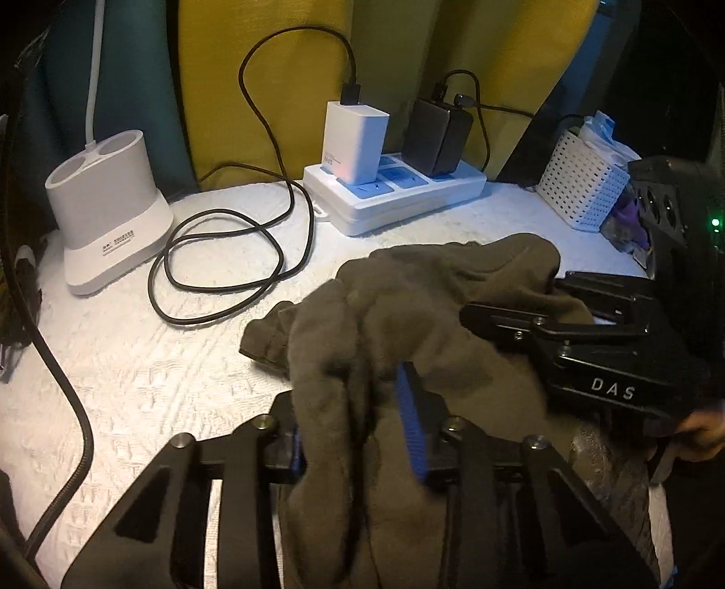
**depth from camera for point x=182, y=199**
Approximately 19.3 cm

**how far away is point x=460, y=197 from the camera in this shot**
Approximately 24.7 cm

**Which of these two is further from the camera: point x=296, y=488, point x=320, y=171?**
Point x=320, y=171

**Compared with point x=227, y=237, is point x=246, y=458 closer to the camera? Reply YES or NO.**
YES

**In this picture, how far from the camera is point x=465, y=422?**
Approximately 7.6 cm

**how far apart point x=182, y=199 and point x=320, y=171**
Approximately 12.4 cm

